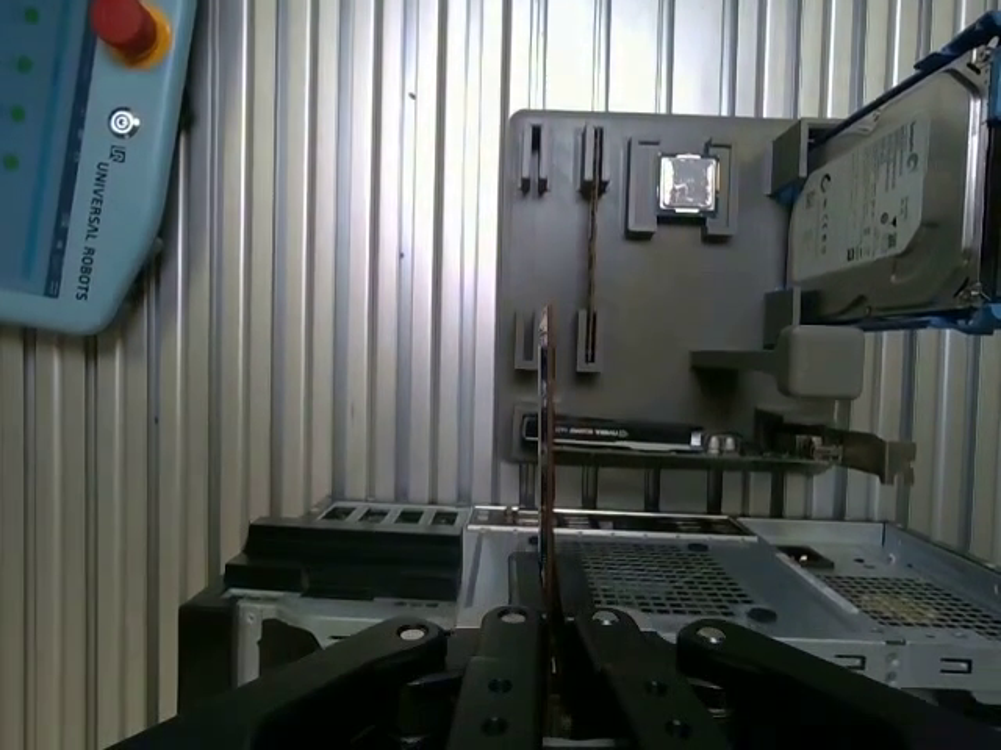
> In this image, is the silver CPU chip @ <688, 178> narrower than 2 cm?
no
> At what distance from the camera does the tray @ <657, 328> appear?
37.6 cm
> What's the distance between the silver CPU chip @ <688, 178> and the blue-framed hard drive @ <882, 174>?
10.6 cm
